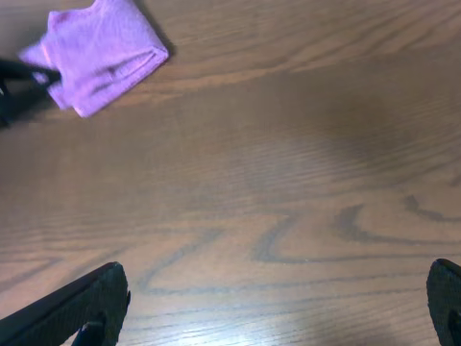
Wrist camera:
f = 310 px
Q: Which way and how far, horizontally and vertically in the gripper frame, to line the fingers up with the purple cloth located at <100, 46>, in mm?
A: The gripper should go 218 millimeters left and 53 millimeters up.
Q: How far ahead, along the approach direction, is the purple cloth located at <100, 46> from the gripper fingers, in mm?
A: Something like 346 millimeters.
